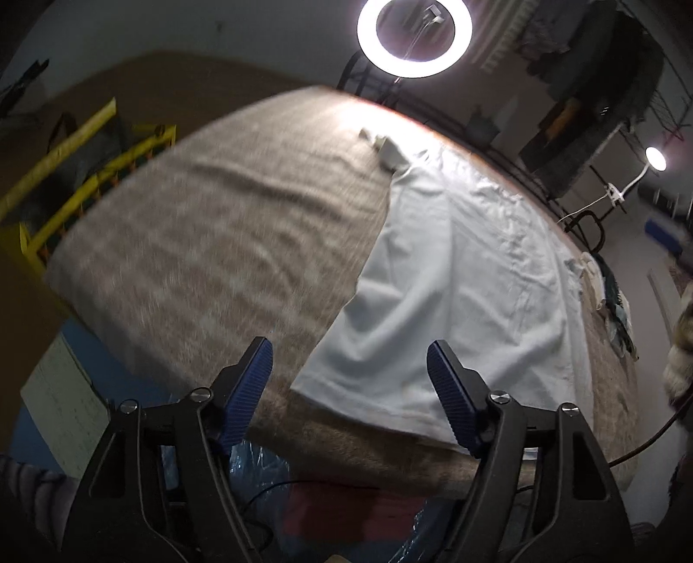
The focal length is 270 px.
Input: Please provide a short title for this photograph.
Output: Robot Gripper Facing a Laid-Out Garment
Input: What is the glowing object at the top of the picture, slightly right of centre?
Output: A ring light
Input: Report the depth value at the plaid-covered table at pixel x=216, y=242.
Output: About 20.0 cm.
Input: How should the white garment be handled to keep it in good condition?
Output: Grip it gently with clean jaws
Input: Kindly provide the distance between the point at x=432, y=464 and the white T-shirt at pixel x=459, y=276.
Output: About 17.9 cm.
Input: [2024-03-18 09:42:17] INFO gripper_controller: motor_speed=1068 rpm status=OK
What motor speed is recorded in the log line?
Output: The recorded motor speed is 1068 rpm.
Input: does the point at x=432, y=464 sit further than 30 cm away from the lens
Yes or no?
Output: No.
